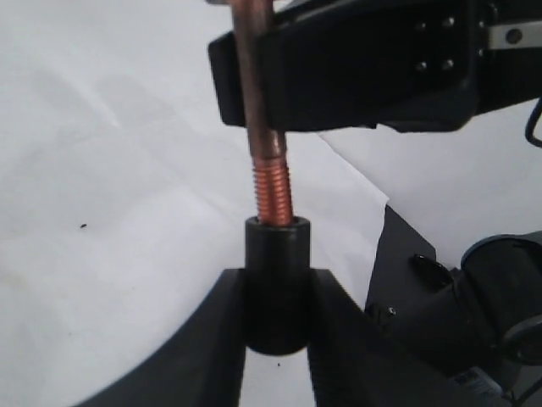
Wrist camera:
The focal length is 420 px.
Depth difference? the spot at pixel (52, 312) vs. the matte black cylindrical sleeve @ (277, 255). 13.1cm.
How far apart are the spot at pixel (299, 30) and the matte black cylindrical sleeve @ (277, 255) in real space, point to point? Roughly 5.6cm in a straight line.
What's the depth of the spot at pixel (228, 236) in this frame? That's 37.1cm.
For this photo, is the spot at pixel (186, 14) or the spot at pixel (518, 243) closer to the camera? That's the spot at pixel (518, 243).
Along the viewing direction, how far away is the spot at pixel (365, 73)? Looks like 11.0cm.
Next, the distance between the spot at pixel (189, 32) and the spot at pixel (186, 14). Looks like 5.9cm.
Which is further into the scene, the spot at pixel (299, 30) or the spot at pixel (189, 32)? It's the spot at pixel (189, 32).
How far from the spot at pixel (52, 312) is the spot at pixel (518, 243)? The distance is about 34.4cm.
